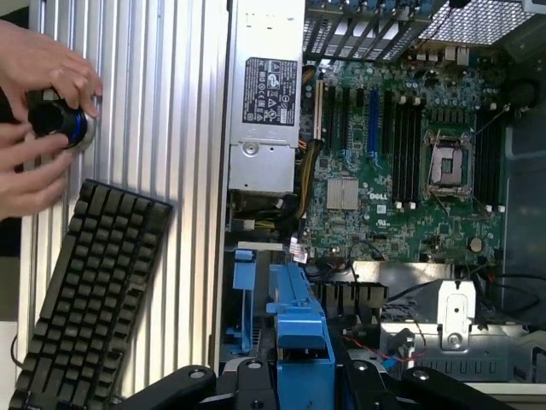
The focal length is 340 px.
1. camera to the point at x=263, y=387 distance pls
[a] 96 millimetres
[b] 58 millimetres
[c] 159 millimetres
[a] 96 millimetres
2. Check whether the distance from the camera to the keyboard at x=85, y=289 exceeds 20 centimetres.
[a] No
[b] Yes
[b] Yes
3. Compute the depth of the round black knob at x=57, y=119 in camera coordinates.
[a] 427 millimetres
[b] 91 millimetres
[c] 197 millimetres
[a] 427 millimetres
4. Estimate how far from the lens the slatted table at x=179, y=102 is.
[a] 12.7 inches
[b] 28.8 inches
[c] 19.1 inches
[c] 19.1 inches
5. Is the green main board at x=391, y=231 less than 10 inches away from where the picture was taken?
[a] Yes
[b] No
[b] No
